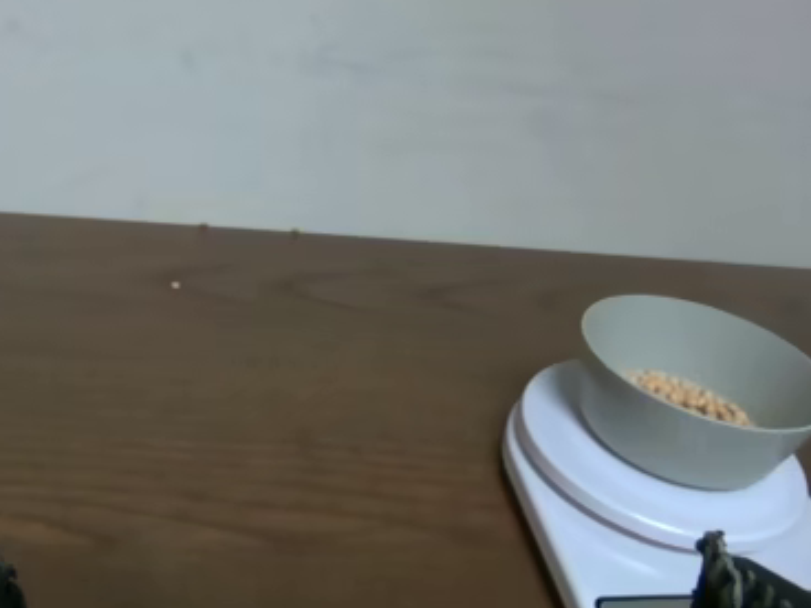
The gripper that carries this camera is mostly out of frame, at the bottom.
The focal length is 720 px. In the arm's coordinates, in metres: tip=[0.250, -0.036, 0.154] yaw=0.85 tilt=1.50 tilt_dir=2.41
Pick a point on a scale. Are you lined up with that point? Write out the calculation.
Scale: pixel (618, 520)
Going straight down, the gripper lands: below the picture
Offset right in the picture: about 0.132 m
Offset up in the picture: about 0.166 m
Picture right, in the arm's axes = (cos(yaw), sin(yaw)) = (cos(0.85), sin(0.85)) = (0.660, 0.751)
Picture up, in the arm's axes = (-sin(yaw), cos(yaw)) = (-0.751, 0.660)
Move = offset right * picture right + offset up * picture up = 0.132 * (0.660, 0.751) + 0.166 * (-0.751, 0.660) = (-0.038, 0.209) m
New position = tip + move = (0.250, -0.036) + (-0.038, 0.209) = (0.212, 0.173) m
Distance to move = sqrt((-0.038)^2 + 0.209^2) = 0.212 m
Lined up (within 0.02 m)? 0.212 >= 0.02, so no
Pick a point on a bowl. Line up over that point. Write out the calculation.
Bowl: pixel (649, 331)
Going straight down, the gripper lands: below the picture
Offset right in the picture: about 0.173 m
Offset up in the picture: about 0.280 m
Picture right, in the arm's axes = (cos(yaw), sin(yaw)) = (cos(0.85), sin(0.85)) = (0.660, 0.751)
Picture up, in the arm's axes = (-sin(yaw), cos(yaw)) = (-0.751, 0.660)
Move = offset right * picture right + offset up * picture up = 0.173 * (0.660, 0.751) + 0.280 * (-0.751, 0.660) = (-0.096, 0.315) m
New position = tip + move = (0.250, -0.036) + (-0.096, 0.315) = (0.154, 0.279) m
Distance to move = sqrt((-0.096)^2 + 0.315^2) = 0.329 m
Lined up before the move (within 0.02 m)? 0.329 >= 0.02, so no
